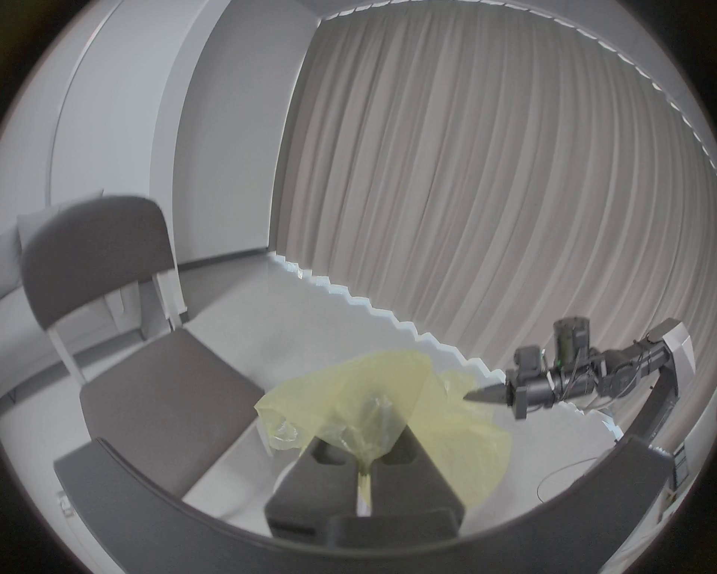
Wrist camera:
**Question:** How far away from the viewer does the point at (193,200) sit, in m? Leave out the unit.
**Answer:** 1.19

**Question:** How far away from the viewer does the point at (273,209) sit, in m? Leave out the unit.
**Answer:** 1.88

**Question:** How far away from the viewer does the point at (383,138) sit, in m? Leave out the unit.
**Answer:** 1.18

**Question:** How far away from the viewer does the point at (308,161) sit, in m? Leave out the unit.
**Answer:** 1.50

**Question:** How far away from the viewer does the point at (229,129) sit, in m? Leave out the unit.
**Answer:** 1.13

**Question:** How far away from the viewer does the point at (300,198) sit, in m? Leave out the unit.
**Answer:** 1.65

